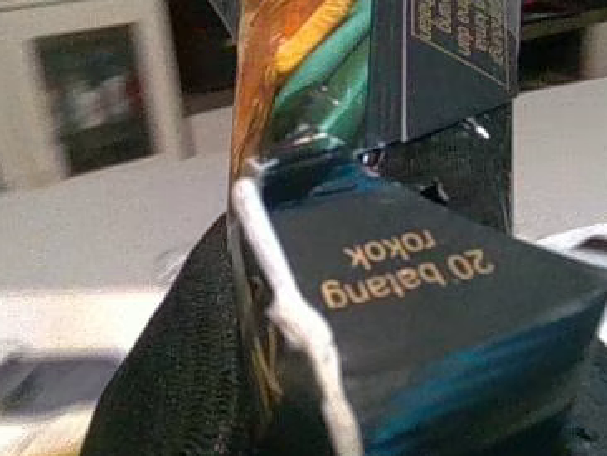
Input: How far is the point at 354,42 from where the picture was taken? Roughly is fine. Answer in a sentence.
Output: From the look of it, the point at 354,42 is 7 cm from the camera.
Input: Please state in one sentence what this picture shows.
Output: The picture shows a close-up of a dark cigarette pack with upside-down gold lettering, seen above a pale surface.
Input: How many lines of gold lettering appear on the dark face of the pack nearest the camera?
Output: Two lines.
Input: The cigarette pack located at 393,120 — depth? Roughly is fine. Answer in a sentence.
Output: Along the camera's viewing axis, the cigarette pack located at 393,120 is 7 cm out.
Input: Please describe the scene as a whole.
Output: A dark, glossy pack with gold lettering and a colourful orange and green area fills much of the view, with a thin white strip running down its side. Black textured material is visible beside and behind it. The background contains a pale surface and a blurred, white-framed structure with a dark panel.
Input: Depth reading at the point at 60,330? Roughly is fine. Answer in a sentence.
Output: The range from the camera to the point at 60,330 is 27 cm.
